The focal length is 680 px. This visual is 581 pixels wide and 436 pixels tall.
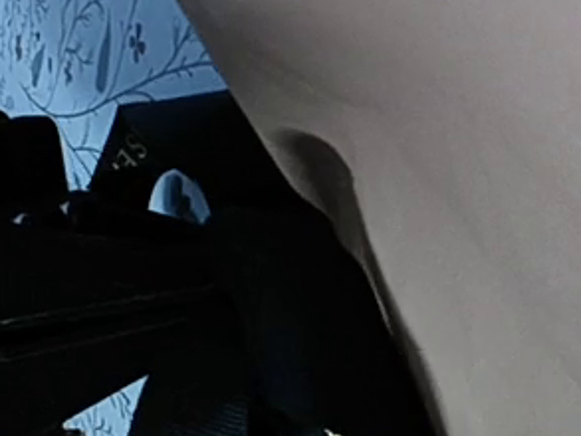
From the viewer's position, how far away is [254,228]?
123 mm

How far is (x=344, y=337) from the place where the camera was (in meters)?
0.110

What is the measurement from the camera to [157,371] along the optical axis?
0.127 metres

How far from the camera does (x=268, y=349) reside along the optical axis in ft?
0.365

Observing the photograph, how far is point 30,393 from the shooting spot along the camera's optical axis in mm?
125

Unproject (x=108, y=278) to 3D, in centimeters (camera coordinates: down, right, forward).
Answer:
(1.2, -3.5, 12.7)

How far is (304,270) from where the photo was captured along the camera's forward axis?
0.383 feet

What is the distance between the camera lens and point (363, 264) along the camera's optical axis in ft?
0.381

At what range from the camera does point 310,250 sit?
0.119 meters

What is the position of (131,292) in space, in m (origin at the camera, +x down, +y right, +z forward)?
(0.014, -0.031, 0.128)

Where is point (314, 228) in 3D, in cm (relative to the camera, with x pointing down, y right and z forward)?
(0.2, 0.4, 12.2)

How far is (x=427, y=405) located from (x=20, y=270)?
79 mm

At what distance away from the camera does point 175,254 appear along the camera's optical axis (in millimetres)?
130
